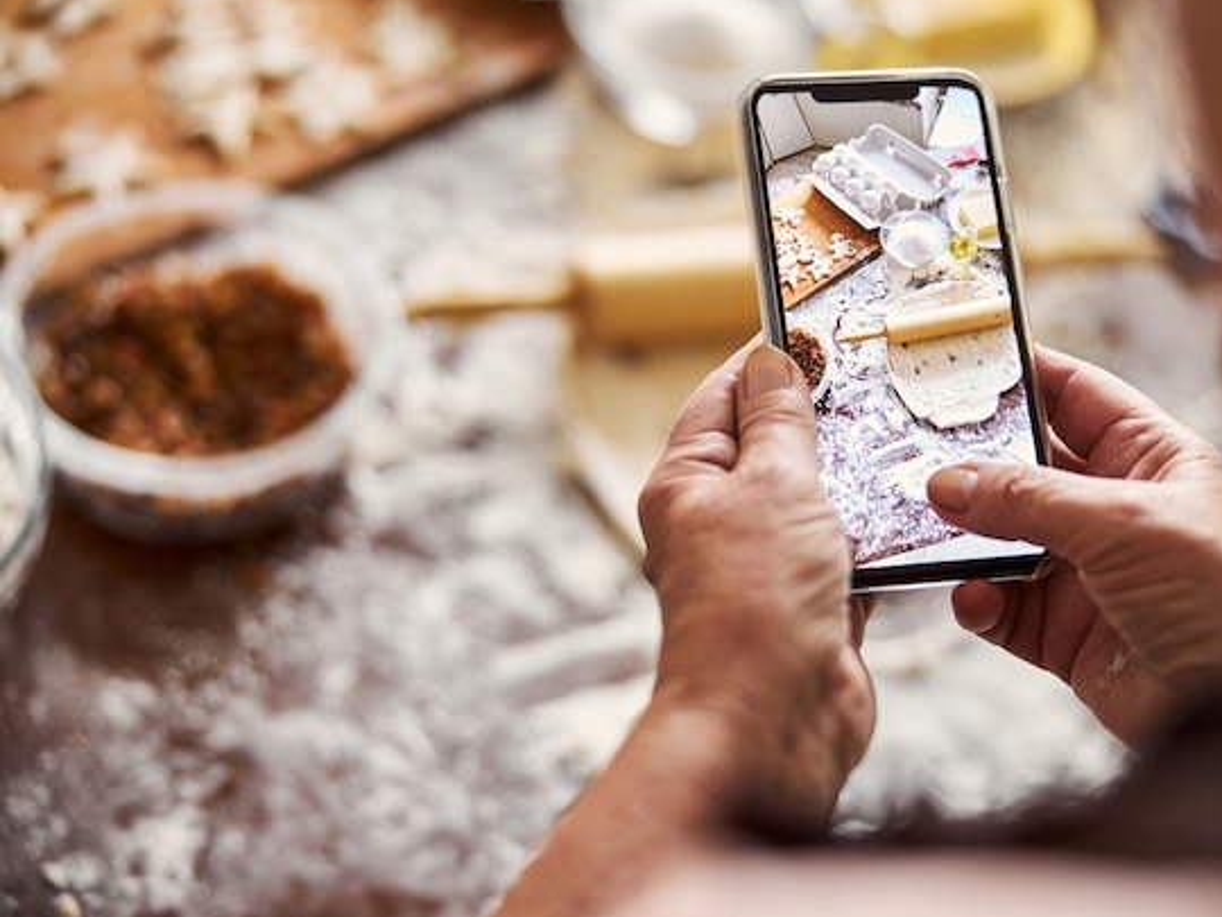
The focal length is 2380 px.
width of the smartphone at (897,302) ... 7.2 cm
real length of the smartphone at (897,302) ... 14.2 cm
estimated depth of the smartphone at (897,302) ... 66.0 cm
